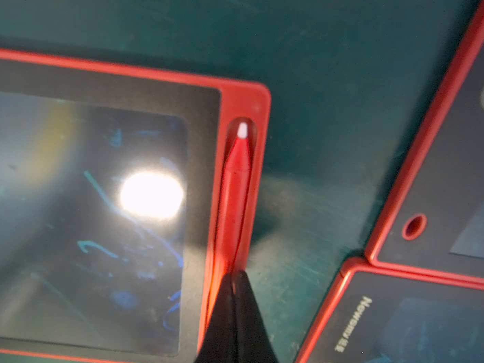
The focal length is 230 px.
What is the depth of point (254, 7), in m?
0.064
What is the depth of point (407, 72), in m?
0.070
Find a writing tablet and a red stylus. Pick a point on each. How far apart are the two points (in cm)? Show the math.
Writing tablet: at (467, 224), depth ≈ 8.7 cm
Red stylus: at (237, 169), depth ≈ 7.5 cm
Gap across the image ≈ 8.9 cm
Depth gap = 8.7 − 7.5 = 1.2 cm
Total distance = √(gap across the image² + depth gap²) = √(8.9² + 1.2²) = 9.0 cm
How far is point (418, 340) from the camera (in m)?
0.113
